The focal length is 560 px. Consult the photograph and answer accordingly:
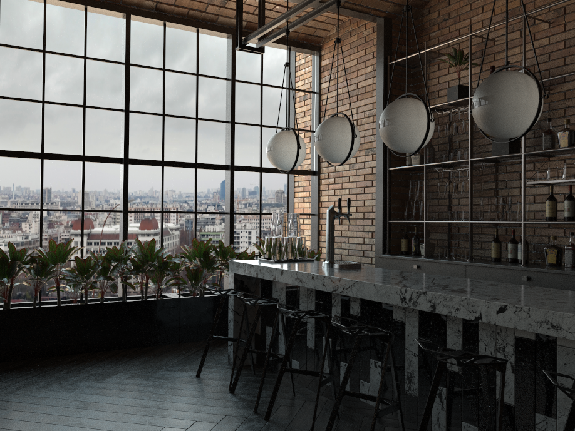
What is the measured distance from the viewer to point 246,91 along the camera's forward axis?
667 cm

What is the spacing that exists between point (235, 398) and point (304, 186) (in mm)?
3634

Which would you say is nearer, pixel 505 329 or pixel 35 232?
pixel 505 329

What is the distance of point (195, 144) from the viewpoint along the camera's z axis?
633 cm

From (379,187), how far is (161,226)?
2.44 m

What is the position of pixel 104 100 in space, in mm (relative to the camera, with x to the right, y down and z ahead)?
(-1920, -1208, 5824)

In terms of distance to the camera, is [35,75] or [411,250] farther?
[411,250]

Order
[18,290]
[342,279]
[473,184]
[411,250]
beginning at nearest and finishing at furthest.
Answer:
[342,279] → [473,184] → [18,290] → [411,250]

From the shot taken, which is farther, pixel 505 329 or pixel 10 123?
pixel 10 123

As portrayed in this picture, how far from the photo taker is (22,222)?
5.43 m

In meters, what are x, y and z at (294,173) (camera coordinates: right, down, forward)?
(0.09, -0.53, 6.99)

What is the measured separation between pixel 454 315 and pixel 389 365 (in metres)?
0.84

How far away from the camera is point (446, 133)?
214 inches

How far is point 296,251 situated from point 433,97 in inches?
96.9

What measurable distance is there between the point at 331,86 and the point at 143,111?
2.34m

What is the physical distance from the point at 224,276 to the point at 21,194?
92.2 inches

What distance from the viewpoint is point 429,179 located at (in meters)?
6.02

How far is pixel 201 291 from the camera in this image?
5922 millimetres

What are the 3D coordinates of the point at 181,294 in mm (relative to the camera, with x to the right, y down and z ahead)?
(-1138, 852, 5966)

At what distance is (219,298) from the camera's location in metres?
5.85

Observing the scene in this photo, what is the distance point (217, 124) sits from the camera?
648cm

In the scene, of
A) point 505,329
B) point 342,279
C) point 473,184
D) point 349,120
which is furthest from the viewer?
point 473,184

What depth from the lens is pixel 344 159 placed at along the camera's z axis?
400 centimetres
